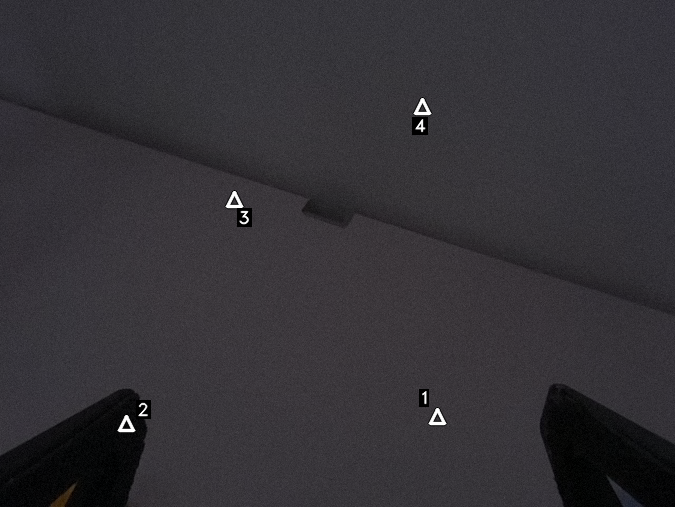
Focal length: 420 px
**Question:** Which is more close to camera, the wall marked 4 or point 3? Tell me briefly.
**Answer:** It's the wall marked 4.

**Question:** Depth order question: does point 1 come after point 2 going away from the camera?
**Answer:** yes

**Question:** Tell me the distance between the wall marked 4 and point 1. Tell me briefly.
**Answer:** I get 12.2 inches.

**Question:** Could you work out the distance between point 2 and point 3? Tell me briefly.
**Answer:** Roughly 19.3 inches.

